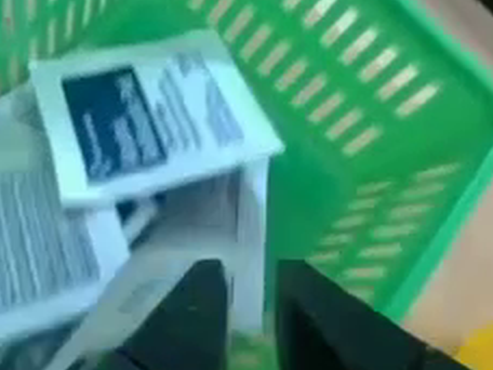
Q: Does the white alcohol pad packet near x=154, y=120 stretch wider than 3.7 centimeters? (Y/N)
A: Y
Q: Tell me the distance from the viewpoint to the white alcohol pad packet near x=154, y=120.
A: That's 16.7 centimeters.
